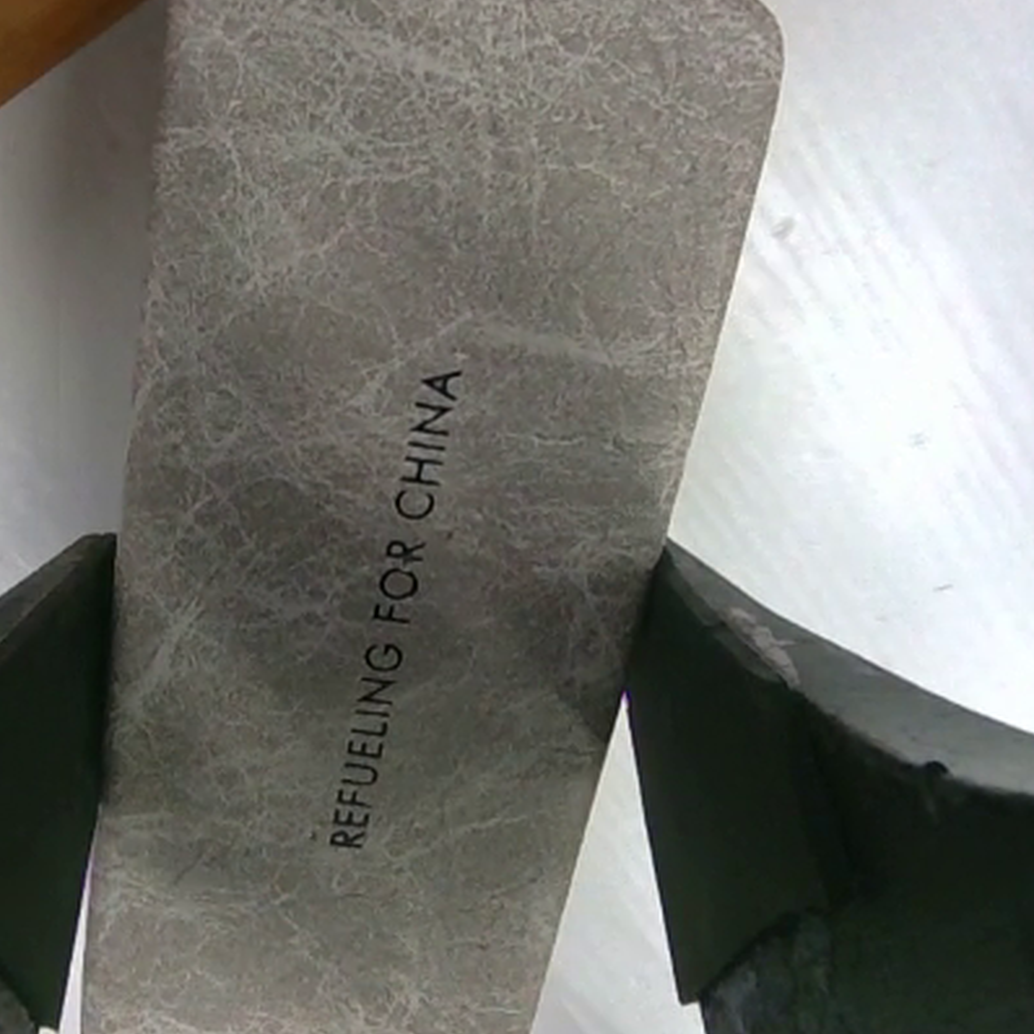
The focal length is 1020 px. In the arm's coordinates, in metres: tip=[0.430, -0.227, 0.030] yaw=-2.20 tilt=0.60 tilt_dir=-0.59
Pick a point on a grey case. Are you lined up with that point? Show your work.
Grey case: pixel (461, 159)
Going straight down, the gripper lands at: (370, 549)
Gap right in the image ~ 0.011 m
Gap up in the image ~ 0.056 m
Image right, in the arm's axes = (cos(yaw), sin(yaw)) = (cos(-2.20), sin(-2.20)) = (-0.589, -0.808)
Image up, in the arm's axes = (-sin(yaw), cos(yaw)) = (0.808, -0.589)
Move = gap right * image right + gap up * image up = 0.011 * (-0.589, -0.808) + 0.056 * (0.808, -0.589) = (0.039, -0.042) m
New position = tip + move = (0.430, -0.227) + (0.039, -0.042) = (0.469, -0.269) m
Distance to move = sqrt(0.039**2 + (-0.042)**2) = 0.057 m
Lined up (within 0.02 m)? 0.057 >= 0.02, so no
